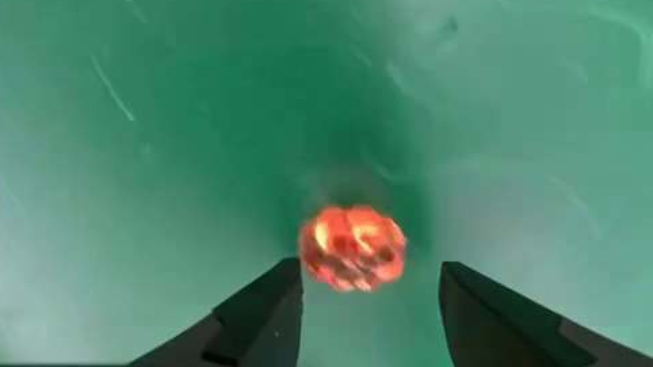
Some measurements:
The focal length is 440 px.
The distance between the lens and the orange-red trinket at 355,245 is 105 mm.
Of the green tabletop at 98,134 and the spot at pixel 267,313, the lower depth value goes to the spot at pixel 267,313.
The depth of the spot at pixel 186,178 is 105 mm.
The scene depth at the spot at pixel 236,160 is 104 mm.
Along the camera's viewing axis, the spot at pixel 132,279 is 116 mm out.
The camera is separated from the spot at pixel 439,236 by 116 mm.
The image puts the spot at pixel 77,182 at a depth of 104 mm.
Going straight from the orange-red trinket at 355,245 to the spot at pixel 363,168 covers 19 mm.
